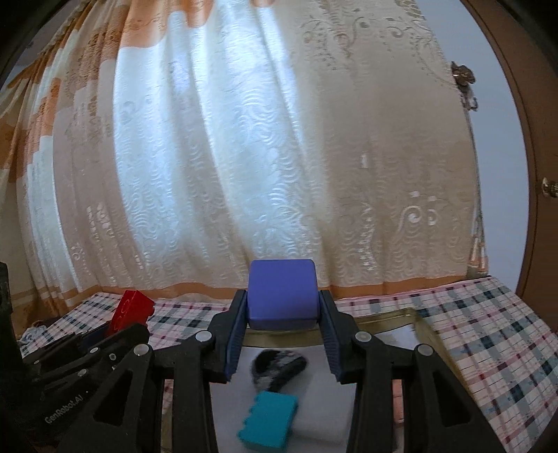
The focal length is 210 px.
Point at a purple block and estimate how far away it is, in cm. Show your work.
Pixel: (283, 301)
Endpoints: (247, 295), (318, 294)
Size in the image = √((318 - 247)² + (295 - 294)²) = 71 px
True size ≈ 3.8 cm
Distance from the camera = focal length × true size / size in the image = 210 × 3.8 / 71 = 11.2 cm
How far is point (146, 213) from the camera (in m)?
0.413
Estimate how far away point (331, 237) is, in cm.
36.5
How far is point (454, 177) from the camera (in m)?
0.269
